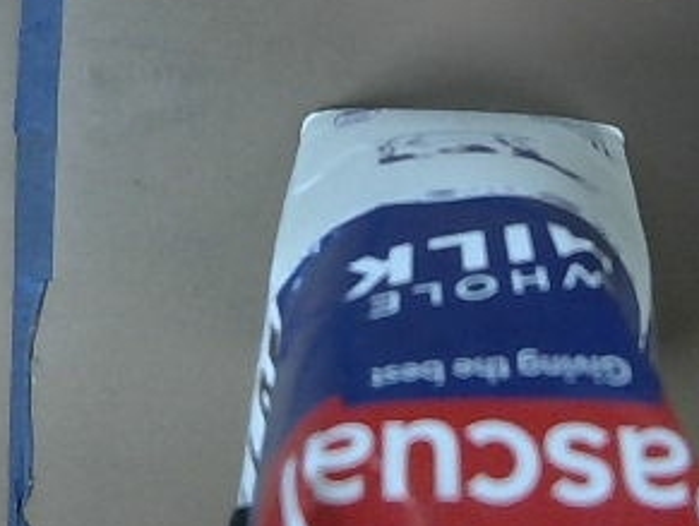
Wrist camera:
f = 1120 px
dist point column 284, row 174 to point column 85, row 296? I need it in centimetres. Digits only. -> 6.3
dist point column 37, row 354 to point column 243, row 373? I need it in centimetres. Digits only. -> 5.5
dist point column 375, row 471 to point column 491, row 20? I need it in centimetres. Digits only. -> 15.5
